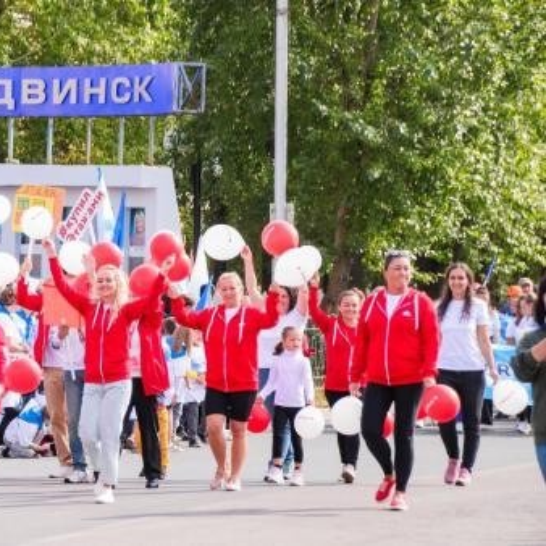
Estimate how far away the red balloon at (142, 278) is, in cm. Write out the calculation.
Endpoints: (143, 263), (143, 296)
Physical size ≈ 24.5 cm
Size in the image = 296 - 263 = 33 px
Focal length ≈ 2350 px
Distance from the camera = focal length * physical size / size in the image = 2350 * 24.5 / 33 = 1744.7 cm
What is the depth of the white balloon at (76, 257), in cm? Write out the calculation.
Endpoints: (74, 240), (74, 275)
Physical size ≈ 27.8 cm
Size in the image = 275 - 240 = 35 px
Distance from the camera = focal length * physical size / size in the image = 2350 * 27.8 / 35 = 1866.6 cm
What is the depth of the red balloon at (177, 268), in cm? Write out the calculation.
Endpoints: (179, 255), (179, 281)
Physical size ≈ 20.6 cm
Size in the image = 281 - 255 = 26 px
Distance from the camera = focal length * physical size / size in the image = 2350 * 20.6 / 26 = 1861.9 cm
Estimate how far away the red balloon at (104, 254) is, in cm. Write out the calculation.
Endpoints: (91, 254), (123, 254)
Physical size ≈ 24.4 cm
Size in the image = 123 - 91 = 32 px
Distance from the camera = focal length * physical size / size in the image = 2350 * 24.4 / 32 = 1791.9 cm
